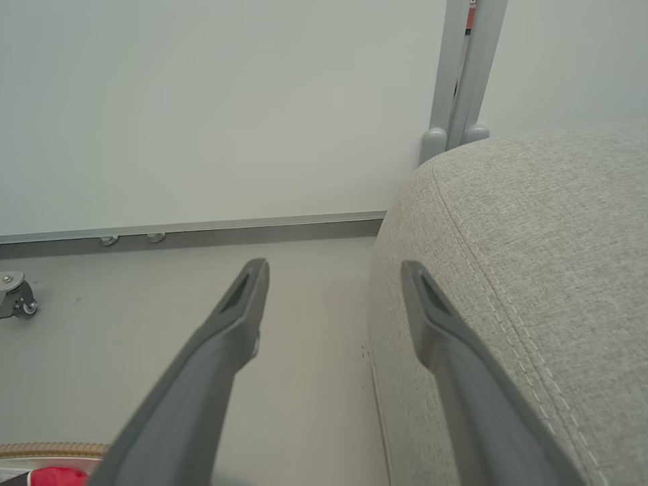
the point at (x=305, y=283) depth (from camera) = 64 cm
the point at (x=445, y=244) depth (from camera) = 22 cm
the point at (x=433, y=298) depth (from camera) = 9 cm
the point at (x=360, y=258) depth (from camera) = 68 cm
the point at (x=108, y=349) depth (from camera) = 54 cm
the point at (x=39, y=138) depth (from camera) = 54 cm
